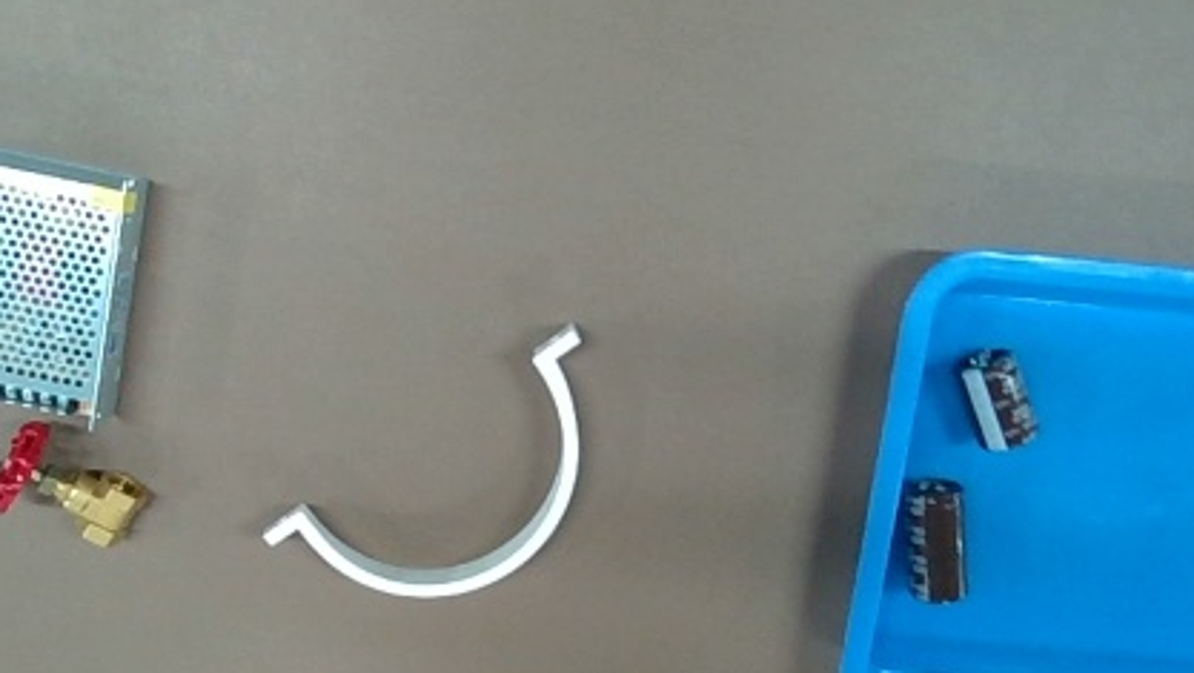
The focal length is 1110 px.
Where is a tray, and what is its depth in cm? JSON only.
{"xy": [1146, 614], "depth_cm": 61.2}
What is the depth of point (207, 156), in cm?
57.3
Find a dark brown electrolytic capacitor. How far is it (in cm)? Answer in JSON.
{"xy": [934, 502], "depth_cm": 58.0}
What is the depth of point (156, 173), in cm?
57.5
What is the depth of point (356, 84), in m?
0.56
